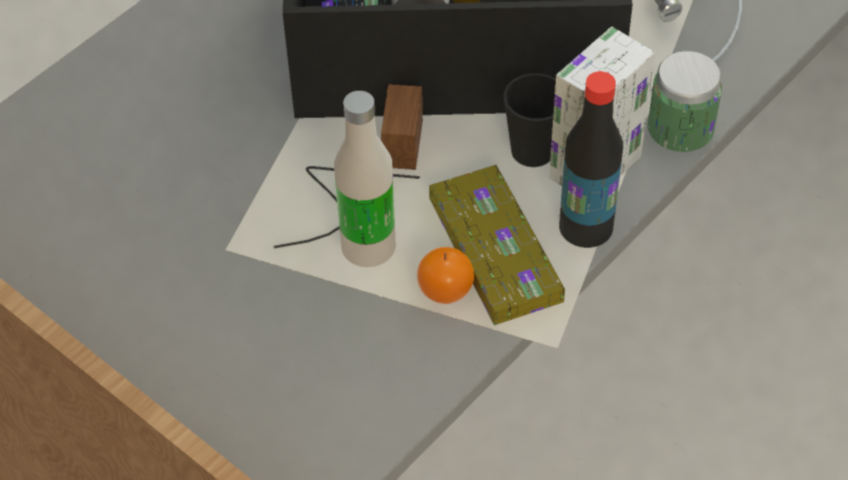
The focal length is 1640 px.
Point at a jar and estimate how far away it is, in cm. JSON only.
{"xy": [685, 101], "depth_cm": 180.9}
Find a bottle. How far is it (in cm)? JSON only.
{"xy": [364, 187], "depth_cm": 167.5}
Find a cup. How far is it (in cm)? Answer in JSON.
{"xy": [530, 118], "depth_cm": 179.0}
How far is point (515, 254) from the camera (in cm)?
175.8
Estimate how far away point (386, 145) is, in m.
1.837
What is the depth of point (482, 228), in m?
1.780
